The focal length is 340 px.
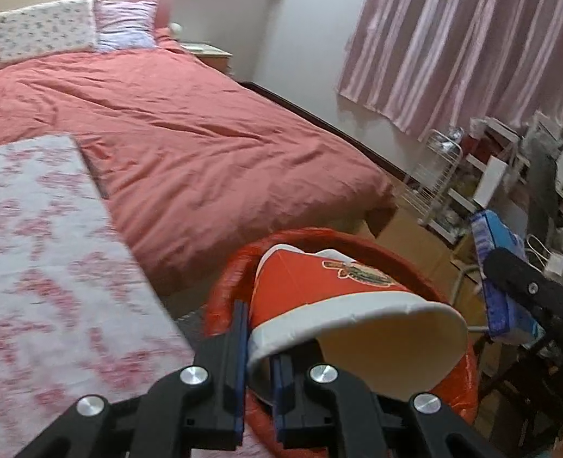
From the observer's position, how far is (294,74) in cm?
280.8

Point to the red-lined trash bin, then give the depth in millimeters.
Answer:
(226, 289), 283 millimeters

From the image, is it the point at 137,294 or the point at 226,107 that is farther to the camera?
the point at 226,107

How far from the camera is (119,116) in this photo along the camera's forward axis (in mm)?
1040

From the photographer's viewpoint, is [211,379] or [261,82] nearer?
[211,379]

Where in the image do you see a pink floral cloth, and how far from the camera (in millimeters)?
(16, 229), 242 millimeters

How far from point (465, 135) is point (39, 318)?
2069 millimetres

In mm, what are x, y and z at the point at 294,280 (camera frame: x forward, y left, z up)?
(125, -5, -19)

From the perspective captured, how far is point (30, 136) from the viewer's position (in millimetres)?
769

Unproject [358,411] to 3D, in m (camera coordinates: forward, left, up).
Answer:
(0.064, -0.017, -0.040)

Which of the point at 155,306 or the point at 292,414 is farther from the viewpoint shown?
the point at 155,306

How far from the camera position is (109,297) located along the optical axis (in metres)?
0.230

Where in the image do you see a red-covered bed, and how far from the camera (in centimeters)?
(163,131), 101.9 centimeters

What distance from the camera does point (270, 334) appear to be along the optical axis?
9.7cm

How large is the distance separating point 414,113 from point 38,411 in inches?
95.58

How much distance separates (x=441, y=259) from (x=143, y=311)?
1.880 m

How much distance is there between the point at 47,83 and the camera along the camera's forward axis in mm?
1129

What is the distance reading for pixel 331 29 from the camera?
242.2cm

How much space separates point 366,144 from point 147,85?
1808 millimetres

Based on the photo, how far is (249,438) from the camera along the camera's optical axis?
0.600ft
